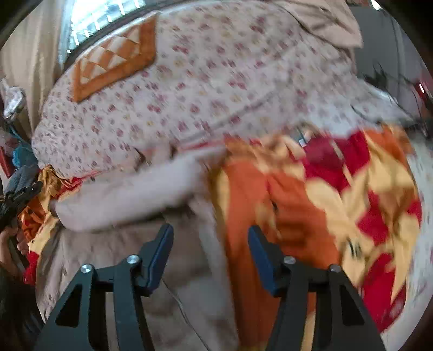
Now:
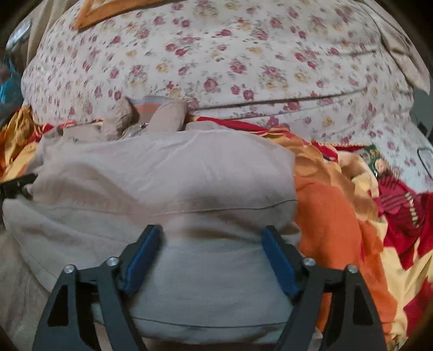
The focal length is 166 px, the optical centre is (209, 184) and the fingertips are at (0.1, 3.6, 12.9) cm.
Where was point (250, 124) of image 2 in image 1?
[211, 142]
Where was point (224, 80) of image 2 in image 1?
[189, 120]
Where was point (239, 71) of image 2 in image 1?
[195, 111]
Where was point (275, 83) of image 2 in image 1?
[220, 111]
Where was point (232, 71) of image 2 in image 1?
[191, 113]
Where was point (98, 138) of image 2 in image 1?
[123, 176]
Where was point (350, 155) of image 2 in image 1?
[271, 137]
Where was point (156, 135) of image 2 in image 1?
[156, 163]
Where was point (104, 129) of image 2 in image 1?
[126, 170]
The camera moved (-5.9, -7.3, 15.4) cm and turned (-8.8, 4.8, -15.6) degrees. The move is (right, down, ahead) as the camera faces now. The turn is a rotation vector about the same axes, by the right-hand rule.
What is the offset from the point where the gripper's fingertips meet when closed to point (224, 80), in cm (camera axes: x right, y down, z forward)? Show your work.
Match in image 1: (189, 120)
Lens distortion: too large to triangulate
Depth ~ 24.2 cm
Right of the camera ~ 2.6 cm
Down from the camera ~ -17.8 cm
From the fingertips = (right, down, depth) - fingertips = (2.6, -17.8, 24.2) - (0.1, 3.6, 12.9) = (2.5, -21.4, 11.3) cm
Would the fingertips close on that exact spot? no
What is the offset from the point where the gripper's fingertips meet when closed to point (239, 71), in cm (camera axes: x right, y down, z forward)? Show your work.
Match in image 1: (195, 111)
Lens distortion: too large to triangulate
Depth ~ 23.5 cm
Right of the camera ~ 5.1 cm
Down from the camera ~ -19.6 cm
From the fingertips = (right, down, depth) - fingertips = (5.1, -19.6, 23.5) - (0.1, 3.6, 12.9) = (5.0, -23.2, 10.6) cm
Would the fingertips close on that exact spot? no
